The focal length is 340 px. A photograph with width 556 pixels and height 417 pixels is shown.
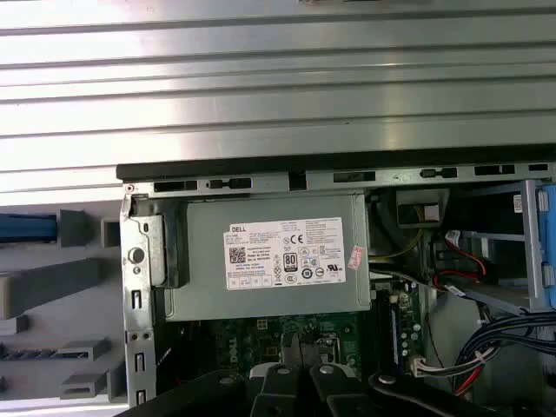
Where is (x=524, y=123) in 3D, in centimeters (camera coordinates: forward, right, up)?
(38.8, 28.1, 10.1)

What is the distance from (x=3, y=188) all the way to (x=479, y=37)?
0.562 m

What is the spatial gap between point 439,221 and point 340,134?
18.7 centimetres

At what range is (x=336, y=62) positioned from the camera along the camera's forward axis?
0.387 metres

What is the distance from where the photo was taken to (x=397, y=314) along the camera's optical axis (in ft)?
1.115

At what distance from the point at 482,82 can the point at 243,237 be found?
0.348 metres

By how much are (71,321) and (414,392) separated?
1.245ft

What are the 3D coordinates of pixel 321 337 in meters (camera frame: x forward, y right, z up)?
(0.359, 0.046, -0.131)

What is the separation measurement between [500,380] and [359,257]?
0.298 metres

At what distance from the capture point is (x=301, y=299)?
0.728 ft

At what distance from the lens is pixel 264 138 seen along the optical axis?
383mm

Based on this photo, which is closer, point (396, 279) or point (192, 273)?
point (192, 273)

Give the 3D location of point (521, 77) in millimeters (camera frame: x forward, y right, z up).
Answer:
(390, 280, 154)

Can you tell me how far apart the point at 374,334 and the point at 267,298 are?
18.8 centimetres

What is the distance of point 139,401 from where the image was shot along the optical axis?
0.667ft

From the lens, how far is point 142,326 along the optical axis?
0.206m

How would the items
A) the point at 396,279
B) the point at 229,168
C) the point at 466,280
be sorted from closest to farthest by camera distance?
the point at 229,168 → the point at 466,280 → the point at 396,279

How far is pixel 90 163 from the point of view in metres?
0.378

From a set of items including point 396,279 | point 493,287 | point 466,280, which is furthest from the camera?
point 396,279

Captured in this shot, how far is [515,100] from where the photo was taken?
1.276 ft

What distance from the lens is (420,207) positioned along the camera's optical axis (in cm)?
23.0

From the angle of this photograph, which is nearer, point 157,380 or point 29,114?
point 157,380

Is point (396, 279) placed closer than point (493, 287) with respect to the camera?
No
